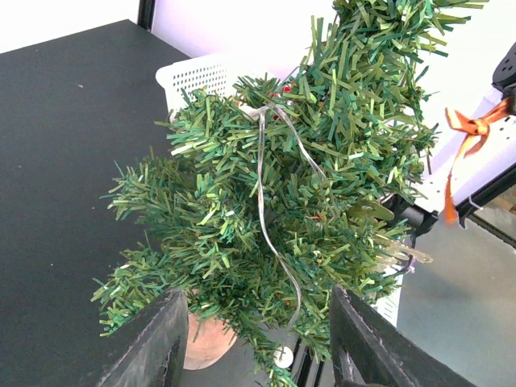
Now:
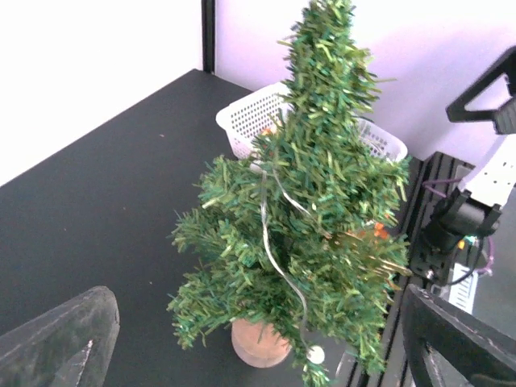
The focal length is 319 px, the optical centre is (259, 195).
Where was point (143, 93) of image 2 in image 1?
[58, 31]
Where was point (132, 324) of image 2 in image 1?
[20, 319]
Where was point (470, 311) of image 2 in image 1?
[397, 305]
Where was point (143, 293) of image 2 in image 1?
[40, 277]
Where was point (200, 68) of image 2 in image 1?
[134, 20]
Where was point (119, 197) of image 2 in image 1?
[13, 153]
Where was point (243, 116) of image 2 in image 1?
[185, 80]
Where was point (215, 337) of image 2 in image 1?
hidden
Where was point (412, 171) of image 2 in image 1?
hidden
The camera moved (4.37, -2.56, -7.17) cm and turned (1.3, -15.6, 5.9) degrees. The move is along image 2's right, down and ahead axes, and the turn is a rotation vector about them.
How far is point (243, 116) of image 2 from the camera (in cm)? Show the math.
Same point in image 1: (185, 80)
Lens distortion: small
Without the rotation = (185, 80) rotated by (-1.3, 15.6, -5.9) degrees = (263, 95)
Shift in y = 95 - 116 = -21 px
Pixels from centre = 95 - 195 = -100 px
Depth = (focal length * move down - pixels from centre * move ahead) / shift = (319 * (-2.56) - (-100) * (-7.17)) / (-21) = (-816.64 - 717) / (-21) = -1533.64 / (-21) = 73.0 cm
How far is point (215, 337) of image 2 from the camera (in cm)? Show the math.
Same point in image 1: hidden, so can't triangulate
Estimated depth ~ 47.9 cm
